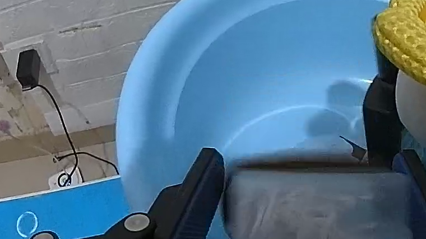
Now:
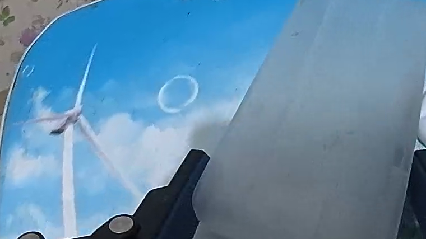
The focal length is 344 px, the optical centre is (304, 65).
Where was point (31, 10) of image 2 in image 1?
out of view
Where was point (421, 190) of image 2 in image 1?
on the gripper
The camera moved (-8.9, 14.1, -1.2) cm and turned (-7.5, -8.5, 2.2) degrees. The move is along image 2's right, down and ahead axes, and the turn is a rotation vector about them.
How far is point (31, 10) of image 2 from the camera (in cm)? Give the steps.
Same point in image 1: out of view, so can't triangulate
Estimated depth ≈ 60.3 cm
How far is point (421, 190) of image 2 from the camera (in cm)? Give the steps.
Same point in image 1: it moves with the camera, so can't triangulate
Estimated depth ≈ 9.2 cm
